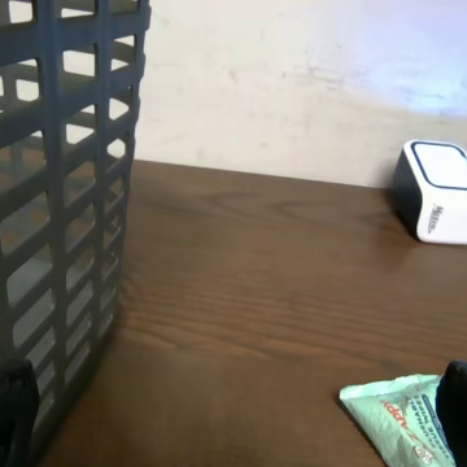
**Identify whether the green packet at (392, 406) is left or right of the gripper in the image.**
right

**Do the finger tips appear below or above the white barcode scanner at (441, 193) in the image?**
below

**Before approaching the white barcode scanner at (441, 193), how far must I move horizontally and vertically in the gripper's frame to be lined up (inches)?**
right by 9.1in and down by 3.7in

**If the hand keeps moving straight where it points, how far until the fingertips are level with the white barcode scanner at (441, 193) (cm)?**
37.0cm

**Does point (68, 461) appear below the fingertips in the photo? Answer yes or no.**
yes

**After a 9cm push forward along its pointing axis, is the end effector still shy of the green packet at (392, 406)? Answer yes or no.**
yes

